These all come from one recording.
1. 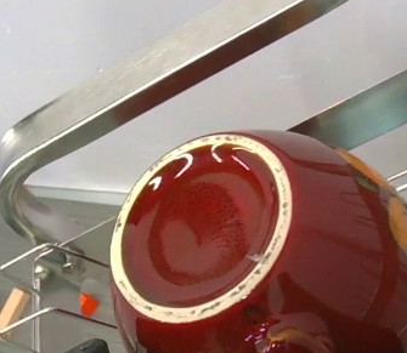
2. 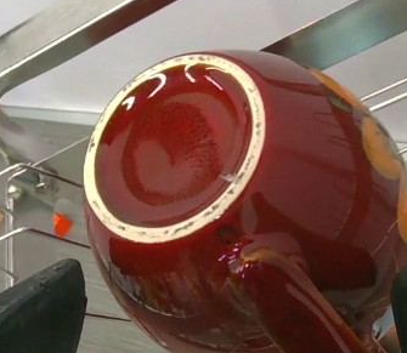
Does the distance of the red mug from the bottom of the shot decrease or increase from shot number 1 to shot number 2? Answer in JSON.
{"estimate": "increase"}

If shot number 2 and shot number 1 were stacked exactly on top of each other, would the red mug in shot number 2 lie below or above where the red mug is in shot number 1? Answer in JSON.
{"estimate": "above"}

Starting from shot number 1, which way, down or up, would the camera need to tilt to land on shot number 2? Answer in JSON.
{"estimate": "down"}

